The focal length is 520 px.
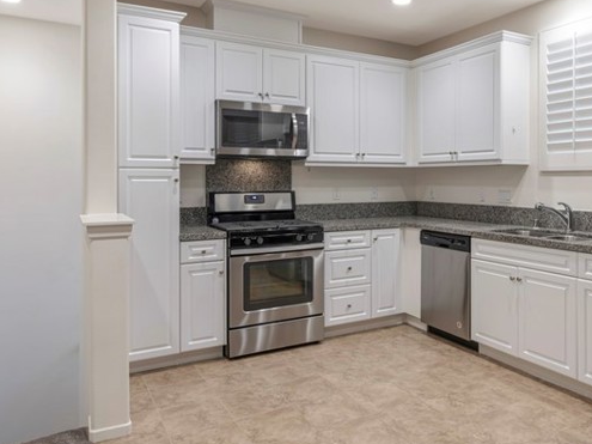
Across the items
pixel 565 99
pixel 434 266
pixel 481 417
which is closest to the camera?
pixel 481 417

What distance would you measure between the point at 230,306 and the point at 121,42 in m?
2.00

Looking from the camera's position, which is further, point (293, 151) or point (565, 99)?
point (293, 151)

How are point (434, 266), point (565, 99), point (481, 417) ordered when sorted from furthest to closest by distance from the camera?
point (434, 266)
point (565, 99)
point (481, 417)

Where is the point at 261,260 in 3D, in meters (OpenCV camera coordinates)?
(-0.23, 0.28, 4.10)

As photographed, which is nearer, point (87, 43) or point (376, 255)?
point (87, 43)

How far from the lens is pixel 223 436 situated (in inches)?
117

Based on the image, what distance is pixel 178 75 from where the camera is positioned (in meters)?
3.89

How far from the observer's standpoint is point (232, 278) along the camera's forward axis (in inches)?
159

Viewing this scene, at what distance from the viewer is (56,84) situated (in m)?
4.93

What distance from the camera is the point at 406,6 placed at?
4.10 metres

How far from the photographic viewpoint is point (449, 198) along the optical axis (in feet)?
16.4

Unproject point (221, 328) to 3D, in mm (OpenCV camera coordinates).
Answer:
(-505, 767, 4080)

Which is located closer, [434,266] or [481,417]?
[481,417]

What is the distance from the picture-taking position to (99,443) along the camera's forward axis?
9.89 feet

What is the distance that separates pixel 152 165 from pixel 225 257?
0.84 metres

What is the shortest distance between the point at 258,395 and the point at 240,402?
0.43 feet

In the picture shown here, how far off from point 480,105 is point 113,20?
276 cm

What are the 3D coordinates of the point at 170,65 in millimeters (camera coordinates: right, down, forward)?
(-859, -1125, 3826)

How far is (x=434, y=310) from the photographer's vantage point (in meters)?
4.31

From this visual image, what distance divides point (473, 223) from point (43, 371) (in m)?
3.97

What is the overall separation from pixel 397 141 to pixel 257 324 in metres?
2.13

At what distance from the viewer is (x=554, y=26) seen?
12.1ft
